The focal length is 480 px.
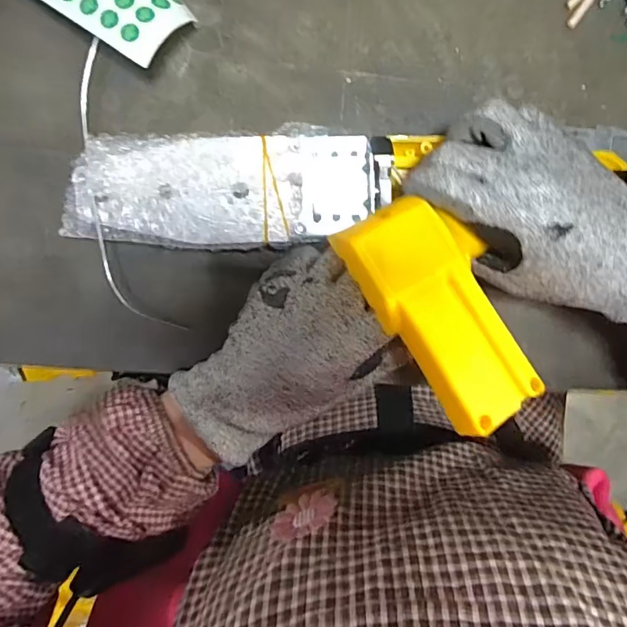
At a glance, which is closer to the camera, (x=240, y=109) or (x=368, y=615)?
(x=368, y=615)

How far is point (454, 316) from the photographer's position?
0.223m

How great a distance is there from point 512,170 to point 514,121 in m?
0.027

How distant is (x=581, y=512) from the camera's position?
284mm

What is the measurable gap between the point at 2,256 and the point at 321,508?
243mm

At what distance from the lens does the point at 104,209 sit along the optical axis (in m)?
0.272

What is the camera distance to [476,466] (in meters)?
0.343

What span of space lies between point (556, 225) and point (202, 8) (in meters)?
0.238

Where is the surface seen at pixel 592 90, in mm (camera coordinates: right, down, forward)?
(183, -146, 289)

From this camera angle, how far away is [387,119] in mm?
295

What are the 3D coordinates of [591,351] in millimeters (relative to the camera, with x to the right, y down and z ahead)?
(193, 26, 324)

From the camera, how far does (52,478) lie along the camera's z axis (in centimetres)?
29.0

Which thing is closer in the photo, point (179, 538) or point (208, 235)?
point (208, 235)

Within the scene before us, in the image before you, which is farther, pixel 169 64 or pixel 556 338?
pixel 556 338

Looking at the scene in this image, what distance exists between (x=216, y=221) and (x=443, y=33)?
186 mm

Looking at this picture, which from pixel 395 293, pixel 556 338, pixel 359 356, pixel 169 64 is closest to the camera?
pixel 395 293

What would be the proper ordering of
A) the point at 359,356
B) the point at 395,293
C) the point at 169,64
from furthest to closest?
the point at 169,64 > the point at 359,356 > the point at 395,293

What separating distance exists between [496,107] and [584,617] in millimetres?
240

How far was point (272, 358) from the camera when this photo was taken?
0.880 ft

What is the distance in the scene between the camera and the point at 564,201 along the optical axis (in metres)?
0.222

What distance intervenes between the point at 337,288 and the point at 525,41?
205 millimetres

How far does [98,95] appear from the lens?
28.6 cm

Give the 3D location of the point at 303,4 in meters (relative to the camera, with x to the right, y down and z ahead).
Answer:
(-0.006, -0.189, 0.279)
